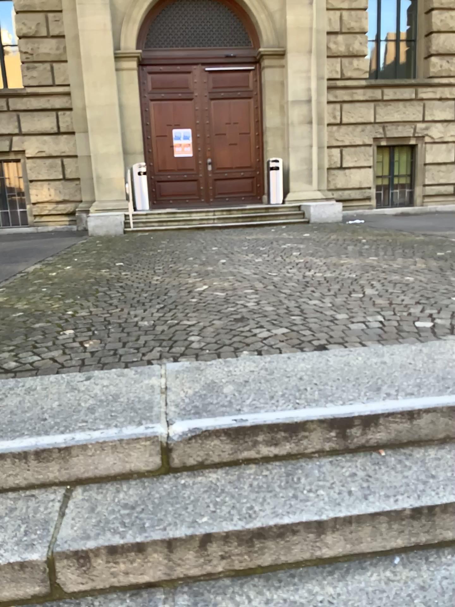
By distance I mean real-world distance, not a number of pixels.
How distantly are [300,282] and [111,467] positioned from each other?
2.72 m

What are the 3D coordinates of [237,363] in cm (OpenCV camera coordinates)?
(5, 31, 234)

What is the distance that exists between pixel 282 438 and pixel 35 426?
89 centimetres

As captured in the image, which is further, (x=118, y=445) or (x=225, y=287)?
(x=225, y=287)

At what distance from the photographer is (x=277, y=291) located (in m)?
3.83

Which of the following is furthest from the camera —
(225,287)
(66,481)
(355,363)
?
(225,287)

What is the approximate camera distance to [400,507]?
4.85 ft

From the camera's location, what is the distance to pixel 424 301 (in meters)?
3.29

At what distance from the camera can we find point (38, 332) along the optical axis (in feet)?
10.1

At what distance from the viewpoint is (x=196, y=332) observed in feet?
9.47

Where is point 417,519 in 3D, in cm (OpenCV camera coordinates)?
(58, 67, 150)

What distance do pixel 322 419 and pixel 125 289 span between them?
2762mm

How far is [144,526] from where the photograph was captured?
144 centimetres

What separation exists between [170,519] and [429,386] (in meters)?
1.13

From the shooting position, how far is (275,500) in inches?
59.9

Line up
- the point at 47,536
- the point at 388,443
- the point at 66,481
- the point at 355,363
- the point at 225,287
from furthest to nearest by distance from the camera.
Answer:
the point at 225,287 > the point at 355,363 > the point at 388,443 > the point at 66,481 > the point at 47,536

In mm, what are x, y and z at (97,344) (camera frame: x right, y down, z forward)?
(-715, 260, 2742)

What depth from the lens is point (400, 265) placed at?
4500 millimetres

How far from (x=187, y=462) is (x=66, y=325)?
1772 millimetres

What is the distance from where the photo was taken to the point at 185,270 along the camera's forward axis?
487cm

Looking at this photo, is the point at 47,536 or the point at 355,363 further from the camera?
the point at 355,363

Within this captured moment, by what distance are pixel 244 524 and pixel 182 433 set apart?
0.40 metres

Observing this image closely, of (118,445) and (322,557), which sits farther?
(118,445)
